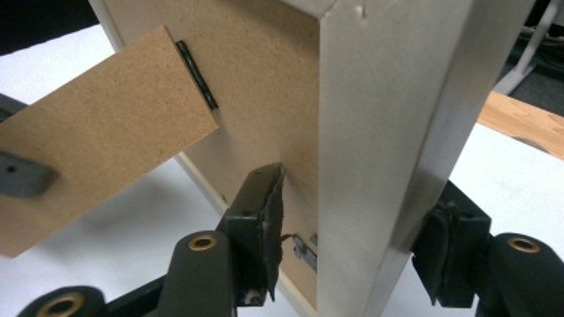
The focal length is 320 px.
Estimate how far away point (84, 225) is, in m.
0.235
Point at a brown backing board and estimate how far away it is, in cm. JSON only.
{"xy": [127, 115], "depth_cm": 13.6}
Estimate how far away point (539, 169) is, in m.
0.266
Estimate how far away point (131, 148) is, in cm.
14.5
